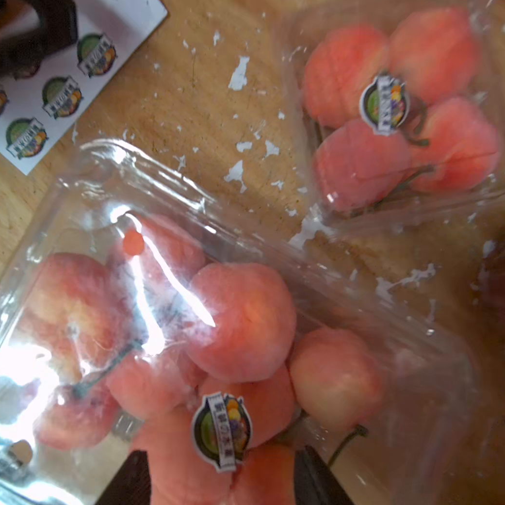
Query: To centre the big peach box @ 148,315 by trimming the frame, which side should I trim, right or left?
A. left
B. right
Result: B.
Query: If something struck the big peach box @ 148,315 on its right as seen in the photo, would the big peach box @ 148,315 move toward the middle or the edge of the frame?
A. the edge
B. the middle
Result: A.
